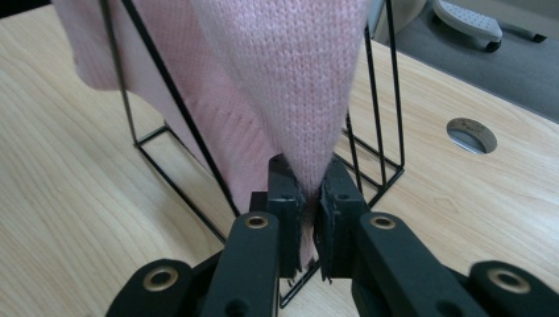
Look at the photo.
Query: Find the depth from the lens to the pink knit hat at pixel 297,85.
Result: 3 in
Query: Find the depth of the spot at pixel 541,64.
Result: 56 in
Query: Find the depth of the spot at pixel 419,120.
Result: 12 in
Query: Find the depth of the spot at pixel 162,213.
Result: 9 in
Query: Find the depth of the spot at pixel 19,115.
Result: 11 in
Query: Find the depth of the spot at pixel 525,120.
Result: 12 in
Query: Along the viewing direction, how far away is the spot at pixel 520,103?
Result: 48 in
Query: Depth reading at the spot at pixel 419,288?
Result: 2 in
